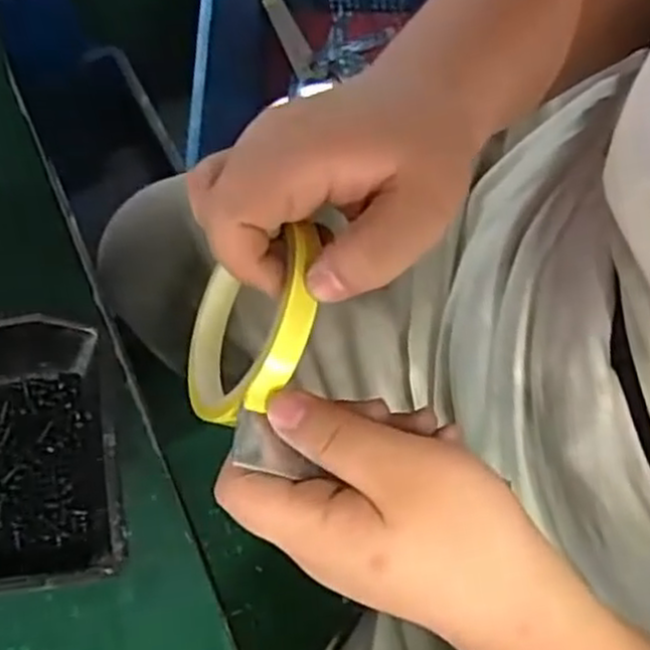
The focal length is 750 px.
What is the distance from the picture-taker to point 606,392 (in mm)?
321

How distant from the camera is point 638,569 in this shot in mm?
324

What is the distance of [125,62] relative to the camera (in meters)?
1.27

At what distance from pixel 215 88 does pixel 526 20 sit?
114.2cm

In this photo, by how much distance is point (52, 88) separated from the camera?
1.19 m

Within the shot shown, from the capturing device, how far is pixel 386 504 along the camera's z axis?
255mm

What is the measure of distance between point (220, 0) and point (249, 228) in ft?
3.75

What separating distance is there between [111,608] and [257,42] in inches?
47.52

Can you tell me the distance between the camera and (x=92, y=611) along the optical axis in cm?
34.9

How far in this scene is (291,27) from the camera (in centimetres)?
138.3

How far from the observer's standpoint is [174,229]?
2.090ft

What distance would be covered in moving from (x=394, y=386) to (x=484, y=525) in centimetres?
24.5

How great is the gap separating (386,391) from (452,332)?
8.4cm

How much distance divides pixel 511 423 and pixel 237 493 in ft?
0.55

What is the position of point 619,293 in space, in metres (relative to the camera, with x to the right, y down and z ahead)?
(0.129, -0.013, 0.320)

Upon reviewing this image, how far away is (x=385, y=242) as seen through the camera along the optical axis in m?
0.26

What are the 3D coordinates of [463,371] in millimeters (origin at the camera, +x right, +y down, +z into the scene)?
(81, 27, 428)

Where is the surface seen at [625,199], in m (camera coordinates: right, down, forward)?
(0.120, -0.049, 0.293)
